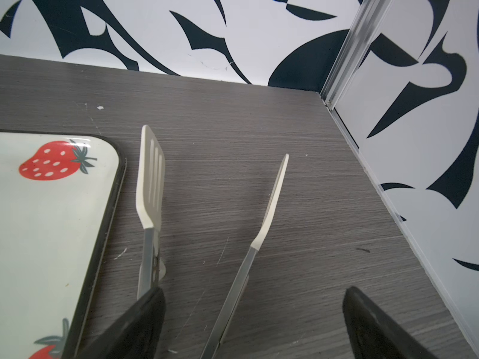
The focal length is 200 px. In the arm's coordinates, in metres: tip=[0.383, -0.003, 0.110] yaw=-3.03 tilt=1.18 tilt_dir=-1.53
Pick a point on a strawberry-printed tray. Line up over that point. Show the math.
Strawberry-printed tray: at (51, 178)
Spot straight below the gripper: (233, 327)
Gap right in the image ≈ -0.194 m
Gap up in the image ≈ 0.116 m
Image right, in the arm's axes = (cos(yaw), sin(yaw)) = (cos(-3.03), sin(-3.03)) = (-0.994, -0.111)
Image up, in the arm's axes = (-sin(yaw), cos(yaw)) = (0.111, -0.994)
Move = gap right × image right + gap up × image up = -0.194 × (-0.994, -0.111) + 0.116 × (0.111, -0.994) = (0.206, -0.094) m
Target = tip + move = (0.383, -0.003) + (0.206, -0.094) = (0.589, -0.097) m
Length of the move = √(0.206² + (-0.094)²) = 0.226 m
Lined up before the move (within 0.02 m)? 0.226 ≥ 0.02, so no
